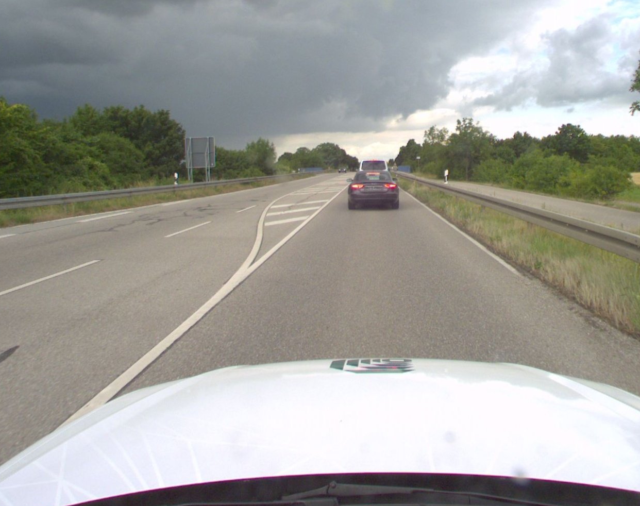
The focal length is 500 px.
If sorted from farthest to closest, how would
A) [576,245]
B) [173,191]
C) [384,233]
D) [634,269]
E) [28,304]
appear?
[173,191] > [384,233] > [576,245] > [28,304] > [634,269]

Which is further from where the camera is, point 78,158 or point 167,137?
point 167,137

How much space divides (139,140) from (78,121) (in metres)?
6.07

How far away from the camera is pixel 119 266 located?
8.35 metres

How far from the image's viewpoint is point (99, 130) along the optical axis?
45.3 metres

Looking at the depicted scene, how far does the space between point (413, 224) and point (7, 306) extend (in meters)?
8.98

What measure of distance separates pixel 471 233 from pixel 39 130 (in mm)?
31229

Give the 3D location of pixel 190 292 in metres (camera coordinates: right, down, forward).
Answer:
(-1.56, 0.44, 6.51)

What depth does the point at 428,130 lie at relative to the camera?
61297mm

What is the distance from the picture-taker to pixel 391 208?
57.3 feet

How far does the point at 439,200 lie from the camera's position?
18549 millimetres

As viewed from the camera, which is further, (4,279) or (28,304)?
(4,279)

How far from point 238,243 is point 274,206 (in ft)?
31.1

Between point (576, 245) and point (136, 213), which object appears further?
point (136, 213)

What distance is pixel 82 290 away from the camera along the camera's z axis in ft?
22.1

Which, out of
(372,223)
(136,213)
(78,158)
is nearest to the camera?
(372,223)

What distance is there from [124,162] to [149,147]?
8241 mm

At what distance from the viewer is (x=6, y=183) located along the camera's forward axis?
73.6 feet

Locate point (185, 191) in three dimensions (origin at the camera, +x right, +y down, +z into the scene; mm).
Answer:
(-6919, -3267, 26793)

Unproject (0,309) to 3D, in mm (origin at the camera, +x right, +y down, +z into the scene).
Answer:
(-3437, 552, 5952)

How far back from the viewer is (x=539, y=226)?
907cm

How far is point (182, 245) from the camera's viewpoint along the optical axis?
10.3 meters

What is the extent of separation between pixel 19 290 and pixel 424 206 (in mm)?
13555
